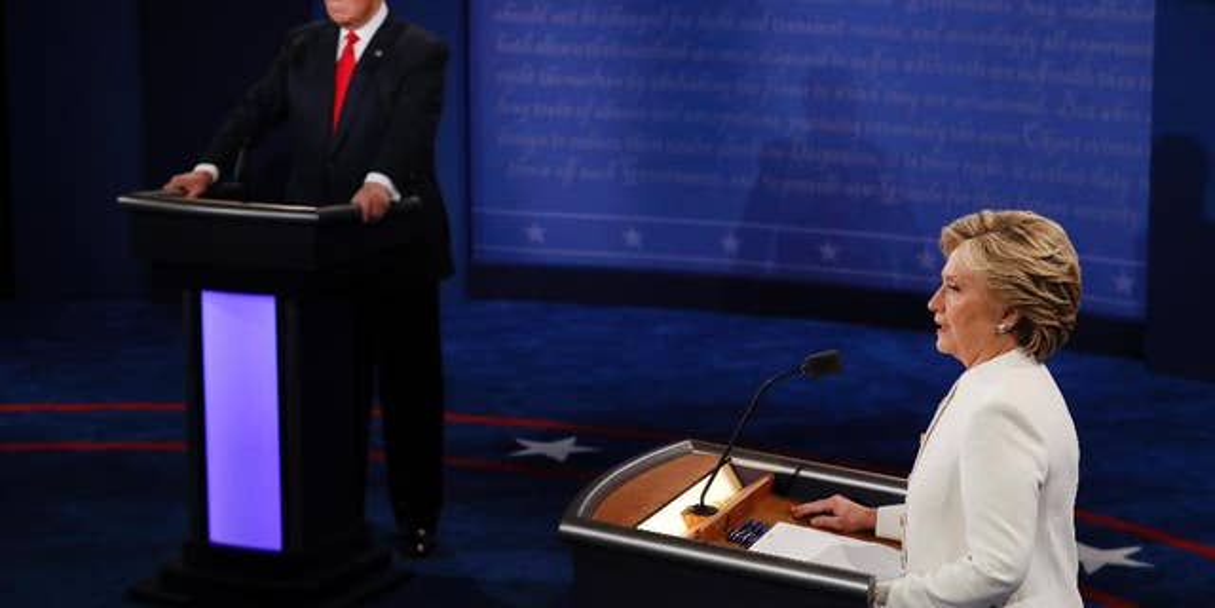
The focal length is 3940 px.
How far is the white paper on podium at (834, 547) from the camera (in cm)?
638.7
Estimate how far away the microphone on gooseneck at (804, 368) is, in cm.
643.0
